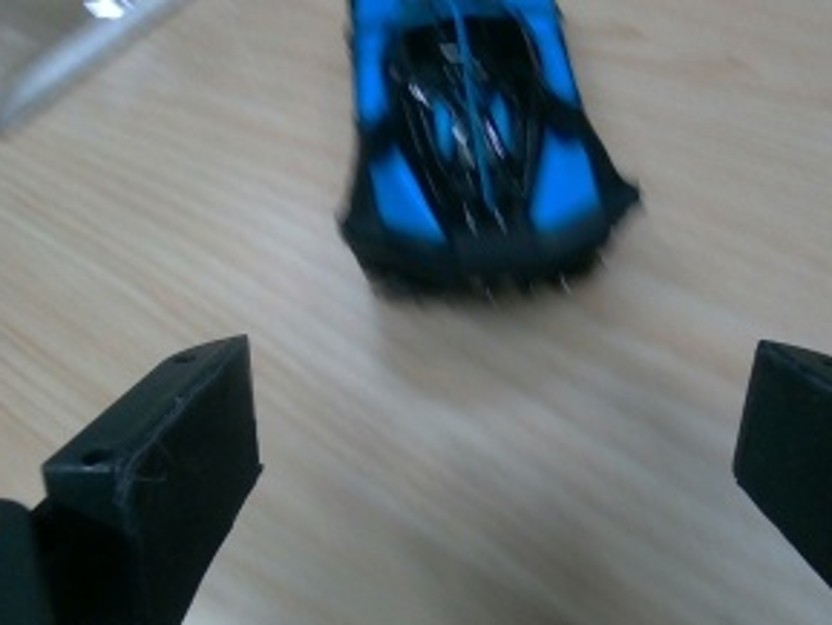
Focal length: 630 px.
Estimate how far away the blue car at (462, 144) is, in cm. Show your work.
Real size ≈ 6.2 cm
Endpoints: (361, 144), (603, 144)
Size in the image = 603 - 361 = 242 px
Depth = focal length × real size / size in the image = 630 × 6.2 / 242 = 16.1 cm
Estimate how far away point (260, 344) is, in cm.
16.5
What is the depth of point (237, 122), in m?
0.21
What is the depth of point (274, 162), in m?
0.20
